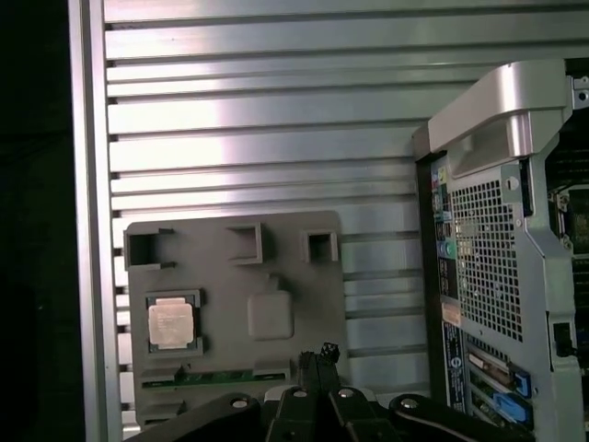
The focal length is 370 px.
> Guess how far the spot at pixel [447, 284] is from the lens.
34.6 cm
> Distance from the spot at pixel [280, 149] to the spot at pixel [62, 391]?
126.6 cm
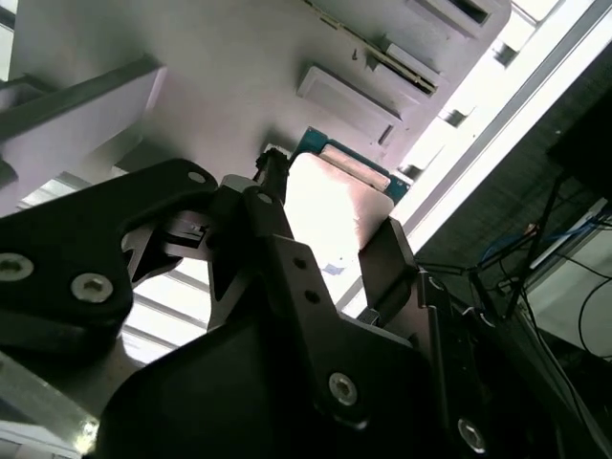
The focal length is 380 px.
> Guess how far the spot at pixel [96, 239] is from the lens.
7.5 cm
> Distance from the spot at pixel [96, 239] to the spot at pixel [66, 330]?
2.1 cm
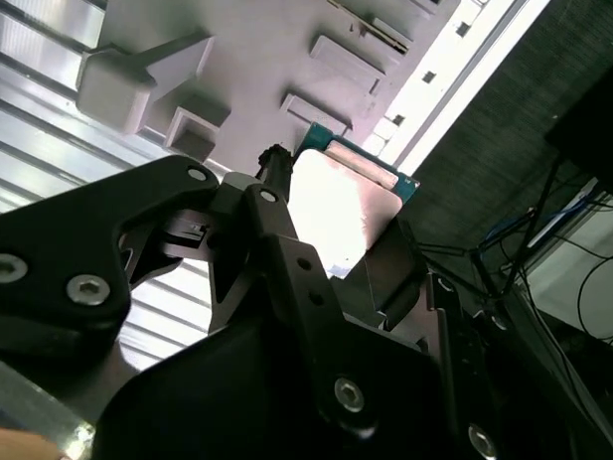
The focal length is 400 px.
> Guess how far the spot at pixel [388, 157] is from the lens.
34.3 cm
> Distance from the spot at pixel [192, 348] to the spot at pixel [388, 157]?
29.9 cm
